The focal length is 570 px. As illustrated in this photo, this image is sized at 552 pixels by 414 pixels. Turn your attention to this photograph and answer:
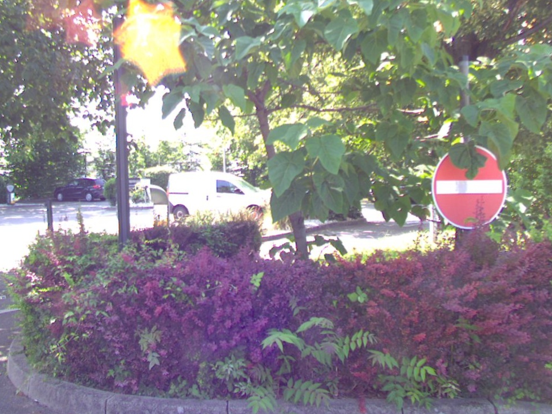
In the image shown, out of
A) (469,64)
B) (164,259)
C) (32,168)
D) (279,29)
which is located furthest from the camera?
(32,168)

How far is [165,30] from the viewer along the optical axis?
3545 mm

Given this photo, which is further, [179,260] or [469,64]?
[179,260]

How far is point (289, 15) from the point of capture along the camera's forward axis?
362cm

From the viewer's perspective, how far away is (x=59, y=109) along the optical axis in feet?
26.3

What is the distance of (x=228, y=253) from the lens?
762 cm

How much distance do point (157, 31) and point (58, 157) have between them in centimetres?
3769

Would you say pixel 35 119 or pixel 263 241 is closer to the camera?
pixel 35 119

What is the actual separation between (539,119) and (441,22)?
1232 millimetres

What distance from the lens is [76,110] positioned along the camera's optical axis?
8790 mm

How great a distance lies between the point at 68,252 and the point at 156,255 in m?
7.89

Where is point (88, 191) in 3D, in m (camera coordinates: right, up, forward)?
(-12.37, 0.98, 36.43)

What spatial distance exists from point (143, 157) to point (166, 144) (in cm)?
203

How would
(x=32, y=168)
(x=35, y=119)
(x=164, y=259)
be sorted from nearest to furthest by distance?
(x=164, y=259), (x=35, y=119), (x=32, y=168)

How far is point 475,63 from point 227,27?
2.29 m

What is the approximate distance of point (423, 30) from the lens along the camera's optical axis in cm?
366

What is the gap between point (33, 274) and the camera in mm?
10612

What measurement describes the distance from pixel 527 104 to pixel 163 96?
228cm

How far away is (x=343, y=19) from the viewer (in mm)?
3385

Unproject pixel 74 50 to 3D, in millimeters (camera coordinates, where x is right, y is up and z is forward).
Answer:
(-2824, 2151, 7583)

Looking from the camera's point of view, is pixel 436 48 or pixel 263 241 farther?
pixel 263 241

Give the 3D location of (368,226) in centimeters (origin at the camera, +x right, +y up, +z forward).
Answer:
(281, -56, 1892)

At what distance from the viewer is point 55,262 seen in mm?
12179
